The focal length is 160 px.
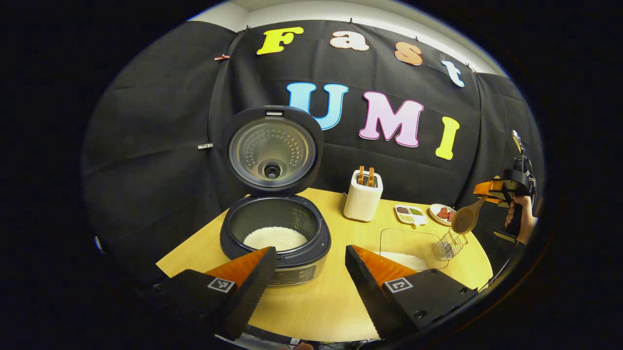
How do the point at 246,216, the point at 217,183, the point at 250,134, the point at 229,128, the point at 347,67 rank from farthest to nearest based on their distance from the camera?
the point at 217,183
the point at 347,67
the point at 246,216
the point at 250,134
the point at 229,128

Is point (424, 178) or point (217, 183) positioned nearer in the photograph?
point (424, 178)

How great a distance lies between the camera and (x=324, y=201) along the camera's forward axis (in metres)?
0.726

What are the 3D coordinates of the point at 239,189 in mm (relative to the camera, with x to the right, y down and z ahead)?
(-495, 88, 996)

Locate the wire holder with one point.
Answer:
(450, 244)

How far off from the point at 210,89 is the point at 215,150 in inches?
18.50

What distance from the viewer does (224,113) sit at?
2.593 ft

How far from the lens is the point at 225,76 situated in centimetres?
68.5

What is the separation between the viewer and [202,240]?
37.5cm

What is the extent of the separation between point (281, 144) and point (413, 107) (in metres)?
0.776

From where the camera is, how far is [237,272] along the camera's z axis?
84 mm

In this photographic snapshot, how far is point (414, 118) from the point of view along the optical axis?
2.136ft

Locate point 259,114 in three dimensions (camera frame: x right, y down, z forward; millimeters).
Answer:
(-102, -142, 271)

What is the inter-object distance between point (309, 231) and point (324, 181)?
0.512m

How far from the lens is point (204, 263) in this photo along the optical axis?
0.963 feet

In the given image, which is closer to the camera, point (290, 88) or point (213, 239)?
point (213, 239)

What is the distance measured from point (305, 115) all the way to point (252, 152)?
0.521ft

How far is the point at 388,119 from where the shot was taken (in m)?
0.690
